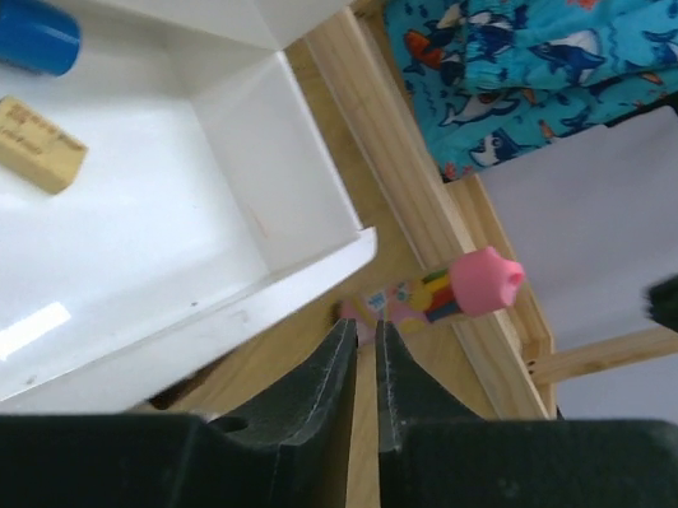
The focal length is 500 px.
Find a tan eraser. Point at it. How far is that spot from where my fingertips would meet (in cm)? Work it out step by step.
Where the fingertips would meet: pixel (365, 331), depth ≈ 14.9 cm
Tan eraser: pixel (17, 138), depth ≈ 18.1 cm
Forward = object depth − fingertip depth = 18.1 − 14.9 = 3.2 cm
Right of the fingertips ≈ -12.9 cm
Down from the fingertips ≈ -6.6 cm
Distance = √(forward² + right² + down²) = √(3.2² + (-12.9)² + (-6.6)²) = 14.8 cm
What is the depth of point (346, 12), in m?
0.470
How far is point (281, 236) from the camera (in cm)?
29.3
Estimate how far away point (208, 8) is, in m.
0.196
